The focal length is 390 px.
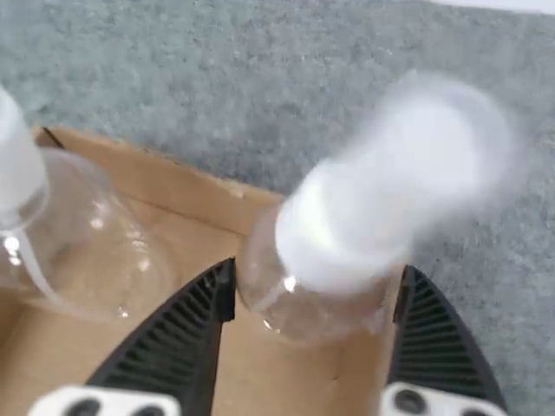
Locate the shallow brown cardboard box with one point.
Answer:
[174,185]

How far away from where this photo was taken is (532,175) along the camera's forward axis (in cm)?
27.0

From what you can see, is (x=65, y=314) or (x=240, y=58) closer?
(x=65, y=314)

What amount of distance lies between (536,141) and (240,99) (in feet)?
0.702

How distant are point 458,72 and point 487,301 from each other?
0.575 ft

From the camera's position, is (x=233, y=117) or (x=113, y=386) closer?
(x=113, y=386)

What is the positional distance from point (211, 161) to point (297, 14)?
0.151 metres

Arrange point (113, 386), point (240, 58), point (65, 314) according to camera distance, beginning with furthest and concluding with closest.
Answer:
point (240, 58) → point (65, 314) → point (113, 386)

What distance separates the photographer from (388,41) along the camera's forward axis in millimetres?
312

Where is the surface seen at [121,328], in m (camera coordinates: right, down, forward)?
(-0.090, 0.066, 0.216)

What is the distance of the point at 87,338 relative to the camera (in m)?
0.214

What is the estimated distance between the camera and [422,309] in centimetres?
10.9

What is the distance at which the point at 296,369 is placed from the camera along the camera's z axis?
0.726 ft

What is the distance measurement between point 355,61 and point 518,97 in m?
0.125

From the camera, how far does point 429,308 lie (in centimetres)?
10.9

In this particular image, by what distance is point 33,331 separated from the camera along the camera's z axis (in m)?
0.213

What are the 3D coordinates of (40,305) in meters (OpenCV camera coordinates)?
(-0.136, 0.054, 0.218)

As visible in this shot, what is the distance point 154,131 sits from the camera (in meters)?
0.264
